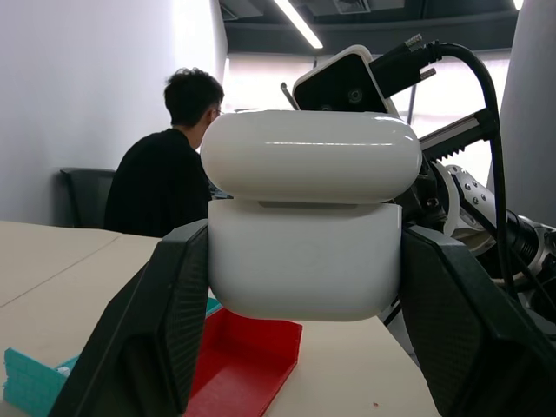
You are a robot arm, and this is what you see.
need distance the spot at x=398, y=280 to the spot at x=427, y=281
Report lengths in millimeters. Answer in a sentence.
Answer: The straight-line distance between the spot at x=398, y=280 and the spot at x=427, y=281 is 13 millimeters.
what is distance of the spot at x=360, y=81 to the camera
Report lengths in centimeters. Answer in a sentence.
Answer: The spot at x=360, y=81 has a depth from the camera of 17.5 centimeters.
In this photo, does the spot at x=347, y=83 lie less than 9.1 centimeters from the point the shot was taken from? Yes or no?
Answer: no
